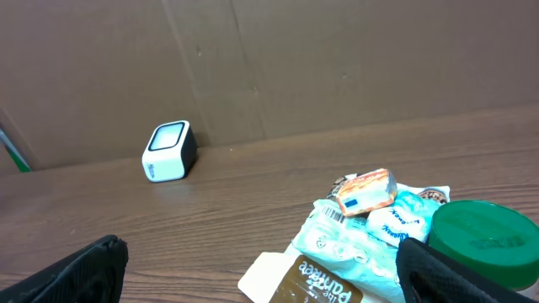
Prompt: How far must the jaws travel forward to reach the level of the green-lidded jar?
Response: About 8.0 cm, forward only.

Prompt: Which way is the packet seen at 367,192, left or right of the gripper jaws?
Response: Pretty sure it's right.

Prompt: In which lateral direction, left or right, does the green-lidded jar sit relative to the gripper?
Response: Right for the green-lidded jar.

Prompt: Still short of the packet seen at 367,192 after the jaws advance 7.4 cm straight ahead? True or false?
Response: True.

